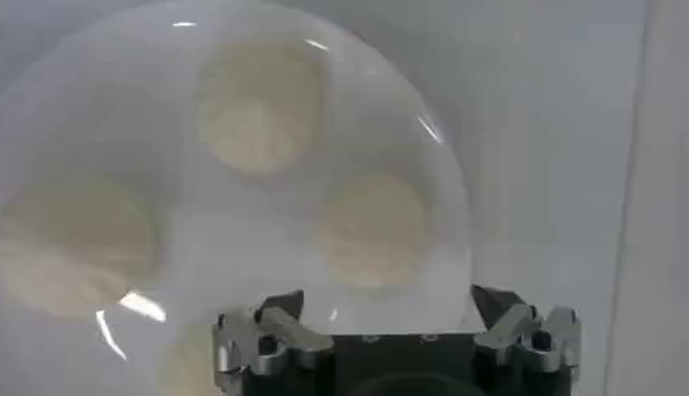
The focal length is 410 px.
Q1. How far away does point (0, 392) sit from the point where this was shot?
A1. It's roughly 245 millimeters from the lens.

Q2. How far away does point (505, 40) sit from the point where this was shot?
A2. It's roughly 304 millimeters from the lens.

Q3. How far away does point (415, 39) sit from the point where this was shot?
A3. It's roughly 293 millimeters from the lens.

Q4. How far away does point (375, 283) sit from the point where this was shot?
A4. It's roughly 288 millimeters from the lens.

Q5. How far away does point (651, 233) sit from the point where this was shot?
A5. It's roughly 331 millimeters from the lens.

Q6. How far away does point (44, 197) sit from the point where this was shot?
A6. It's roughly 247 millimeters from the lens.

